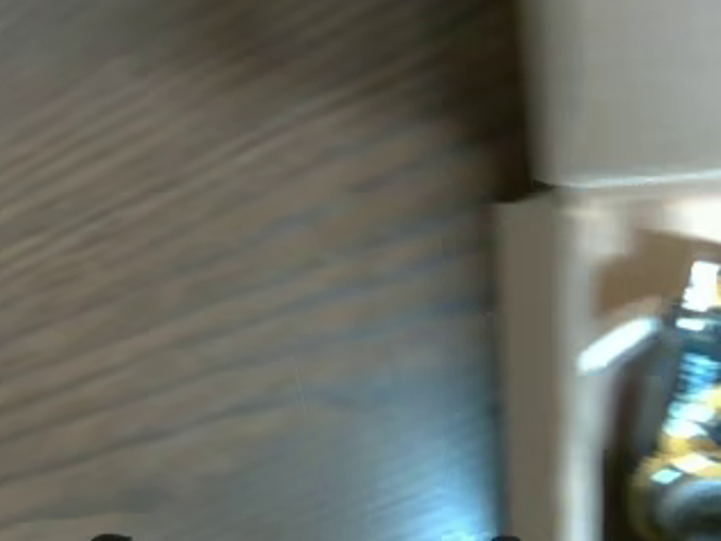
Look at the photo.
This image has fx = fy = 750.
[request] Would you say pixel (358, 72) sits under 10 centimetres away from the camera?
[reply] No
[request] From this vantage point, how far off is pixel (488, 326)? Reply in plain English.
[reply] 23.1 centimetres.
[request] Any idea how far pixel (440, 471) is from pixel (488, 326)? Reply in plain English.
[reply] I'd say 4.8 centimetres.
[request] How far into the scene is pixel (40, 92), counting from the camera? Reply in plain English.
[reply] Roughly 23.6 centimetres from the viewpoint.
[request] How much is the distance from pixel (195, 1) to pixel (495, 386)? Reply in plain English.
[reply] That's roughly 15.0 centimetres.
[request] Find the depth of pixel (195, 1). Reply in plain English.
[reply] Depth: 23.0 centimetres.
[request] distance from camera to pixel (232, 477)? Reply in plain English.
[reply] Pixel (232, 477) sits about 24.1 centimetres away.
